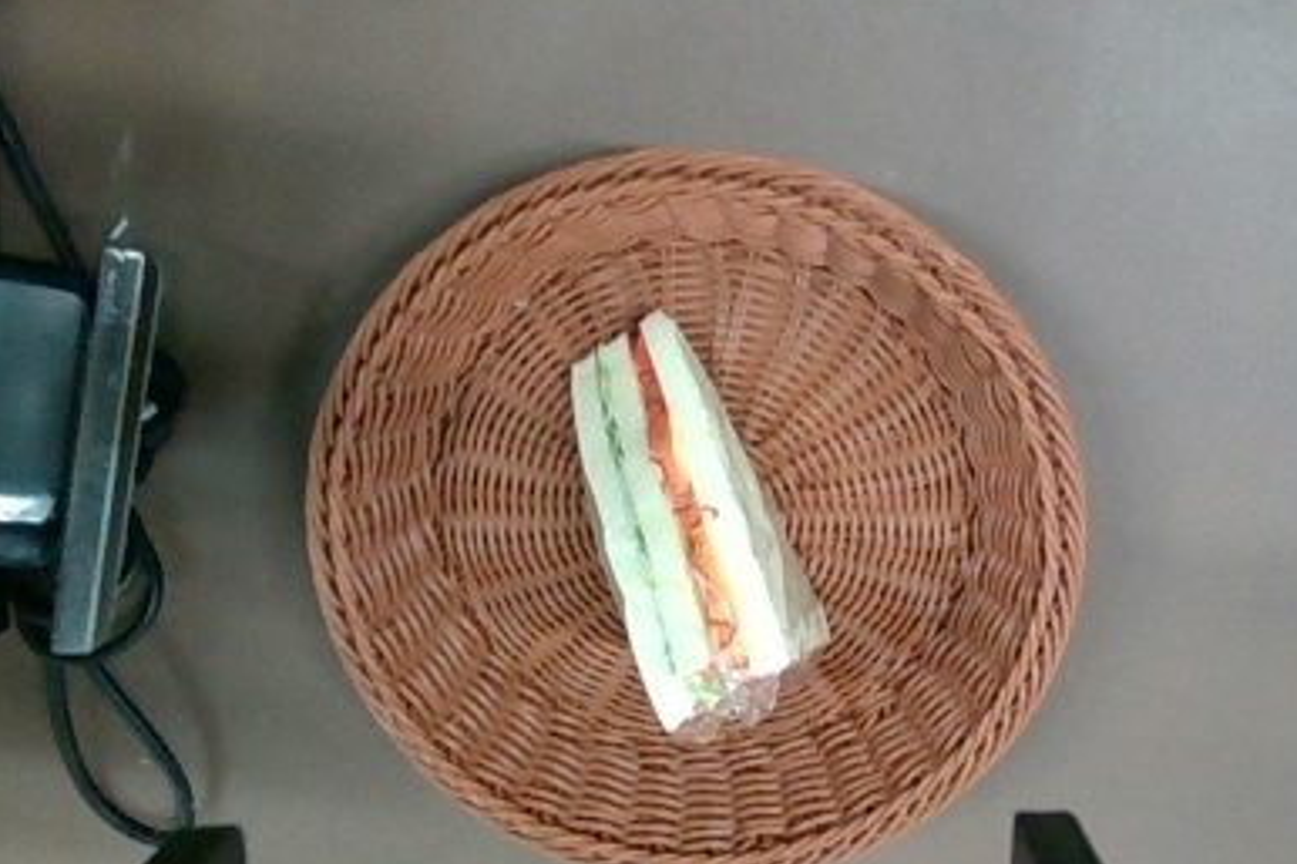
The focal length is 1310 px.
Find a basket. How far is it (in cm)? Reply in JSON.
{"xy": [448, 657], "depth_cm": 53.4}
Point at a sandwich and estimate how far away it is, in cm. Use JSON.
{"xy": [690, 526], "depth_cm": 44.9}
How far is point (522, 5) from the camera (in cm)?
49.1
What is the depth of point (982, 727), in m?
0.51
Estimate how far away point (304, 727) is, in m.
0.57
